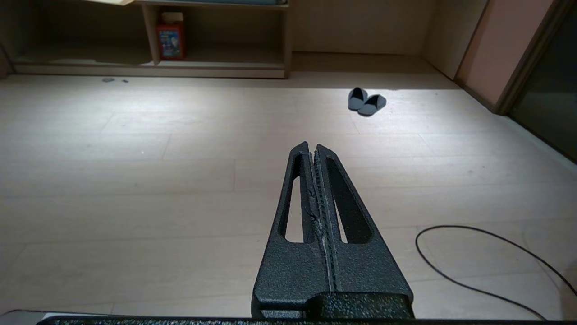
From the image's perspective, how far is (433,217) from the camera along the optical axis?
39.99 inches

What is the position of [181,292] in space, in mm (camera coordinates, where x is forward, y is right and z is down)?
(751, -279, 331)

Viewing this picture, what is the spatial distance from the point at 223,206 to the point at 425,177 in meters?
0.82

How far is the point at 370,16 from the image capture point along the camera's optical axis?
2.17 m

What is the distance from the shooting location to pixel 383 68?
2.14 meters

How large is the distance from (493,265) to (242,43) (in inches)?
77.14

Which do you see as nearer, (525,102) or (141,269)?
(141,269)

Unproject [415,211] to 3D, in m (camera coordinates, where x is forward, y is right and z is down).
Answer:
(1.034, 0.449, 0.167)

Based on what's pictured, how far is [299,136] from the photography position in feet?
4.43

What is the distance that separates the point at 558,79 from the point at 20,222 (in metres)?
2.27

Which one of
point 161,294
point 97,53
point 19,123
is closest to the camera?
point 161,294

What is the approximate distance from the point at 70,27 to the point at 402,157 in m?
2.28

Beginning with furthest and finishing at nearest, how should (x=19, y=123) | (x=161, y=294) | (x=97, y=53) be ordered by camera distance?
1. (x=97, y=53)
2. (x=19, y=123)
3. (x=161, y=294)

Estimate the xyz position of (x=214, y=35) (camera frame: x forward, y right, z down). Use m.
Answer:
(2.088, -0.540, -0.927)

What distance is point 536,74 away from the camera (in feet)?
4.89

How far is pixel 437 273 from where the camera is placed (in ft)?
2.76

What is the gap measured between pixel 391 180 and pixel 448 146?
1.447 feet

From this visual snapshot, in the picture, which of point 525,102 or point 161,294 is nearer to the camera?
point 161,294

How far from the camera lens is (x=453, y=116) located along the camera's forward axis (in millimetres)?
1626

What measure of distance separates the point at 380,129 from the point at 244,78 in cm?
90.4

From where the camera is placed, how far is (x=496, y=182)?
119.0 cm

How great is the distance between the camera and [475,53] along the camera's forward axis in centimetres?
181.7

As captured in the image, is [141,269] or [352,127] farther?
[352,127]
